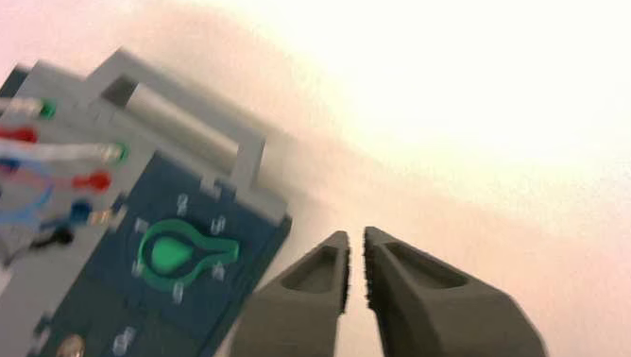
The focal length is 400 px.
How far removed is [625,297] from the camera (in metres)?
0.387

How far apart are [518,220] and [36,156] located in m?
0.404

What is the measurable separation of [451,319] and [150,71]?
10.60 inches

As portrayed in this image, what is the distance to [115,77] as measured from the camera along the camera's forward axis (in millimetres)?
282

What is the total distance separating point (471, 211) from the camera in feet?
1.240

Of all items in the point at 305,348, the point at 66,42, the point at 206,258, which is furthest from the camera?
the point at 66,42

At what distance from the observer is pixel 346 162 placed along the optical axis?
1.219 ft

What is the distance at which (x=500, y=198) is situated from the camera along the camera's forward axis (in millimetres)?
378

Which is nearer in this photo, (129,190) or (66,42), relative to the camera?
(129,190)

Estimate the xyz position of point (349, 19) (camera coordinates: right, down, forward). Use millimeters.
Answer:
(32, -147, 366)

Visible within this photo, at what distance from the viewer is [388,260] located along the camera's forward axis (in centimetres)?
10.5

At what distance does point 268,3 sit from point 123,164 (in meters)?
0.192

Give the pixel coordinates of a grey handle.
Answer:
(185,125)

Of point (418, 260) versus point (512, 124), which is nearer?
point (418, 260)

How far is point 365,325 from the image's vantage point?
379 mm

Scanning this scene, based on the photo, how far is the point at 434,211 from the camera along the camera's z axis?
0.377 metres

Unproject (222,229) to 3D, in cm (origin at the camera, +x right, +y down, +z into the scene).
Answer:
(-6.5, 3.6, 28.6)

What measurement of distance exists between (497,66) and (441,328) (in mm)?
362
